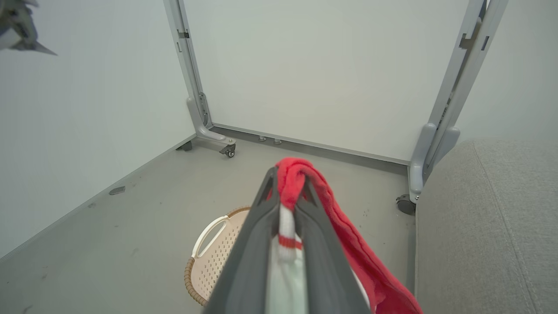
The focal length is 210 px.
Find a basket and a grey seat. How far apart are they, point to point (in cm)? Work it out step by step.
Basket: at (214, 257), depth ≈ 49.3 cm
Grey seat: at (488, 227), depth ≈ 27.5 cm
Gap in the image plane ≈ 45.0 cm
Depth gap = 49.3 − 27.5 = 21.8 cm
Straight-line distance = √(gap in the image plane² + depth gap²) = √(45.0² + 21.8²) = 50.0 cm
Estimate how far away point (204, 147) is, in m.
1.09
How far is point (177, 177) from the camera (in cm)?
90.0
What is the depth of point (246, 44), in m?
0.82
